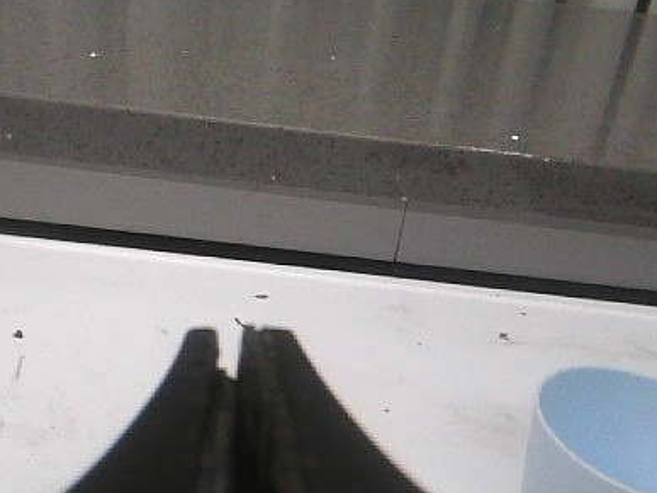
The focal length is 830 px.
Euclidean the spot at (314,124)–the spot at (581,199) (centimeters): 17.4
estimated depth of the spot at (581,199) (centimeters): 54.6
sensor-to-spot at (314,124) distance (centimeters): 52.4
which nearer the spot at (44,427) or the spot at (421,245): spot at (44,427)
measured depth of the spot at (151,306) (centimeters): 48.2
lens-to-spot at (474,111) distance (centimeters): 60.2
